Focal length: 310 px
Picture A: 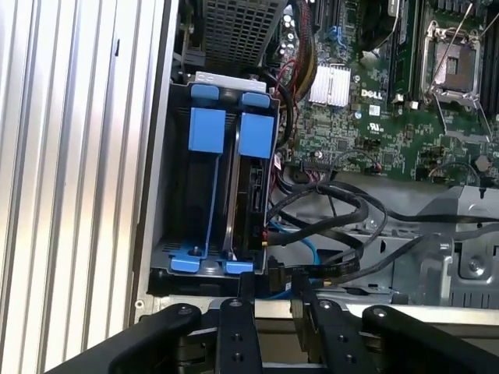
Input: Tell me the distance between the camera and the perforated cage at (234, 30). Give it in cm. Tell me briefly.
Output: Roughly 22.6 cm from the viewpoint.
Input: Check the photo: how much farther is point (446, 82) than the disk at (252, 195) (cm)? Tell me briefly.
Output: Just about 17.1 cm.
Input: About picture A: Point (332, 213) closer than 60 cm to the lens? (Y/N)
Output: Y.
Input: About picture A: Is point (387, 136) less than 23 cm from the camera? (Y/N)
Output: N.
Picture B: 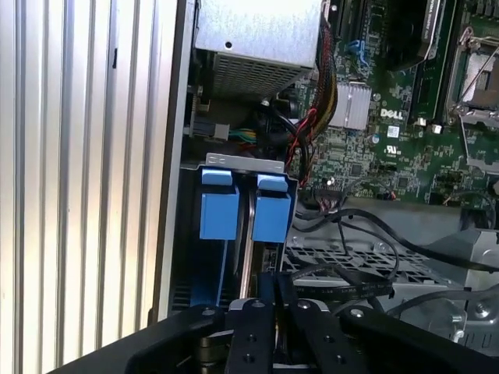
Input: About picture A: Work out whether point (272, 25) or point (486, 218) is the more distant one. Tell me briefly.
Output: I think point (486, 218).
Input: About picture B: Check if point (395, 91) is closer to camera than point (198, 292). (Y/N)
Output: N.
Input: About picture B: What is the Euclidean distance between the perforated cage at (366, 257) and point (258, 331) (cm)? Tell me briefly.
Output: That's roughly 26.5 cm.
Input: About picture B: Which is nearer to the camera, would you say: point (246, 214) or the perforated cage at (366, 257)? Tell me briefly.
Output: Going with point (246, 214).
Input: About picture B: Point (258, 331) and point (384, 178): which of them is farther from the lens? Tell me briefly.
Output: Point (384, 178) is the farther one.
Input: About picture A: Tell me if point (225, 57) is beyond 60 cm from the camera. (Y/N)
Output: N.
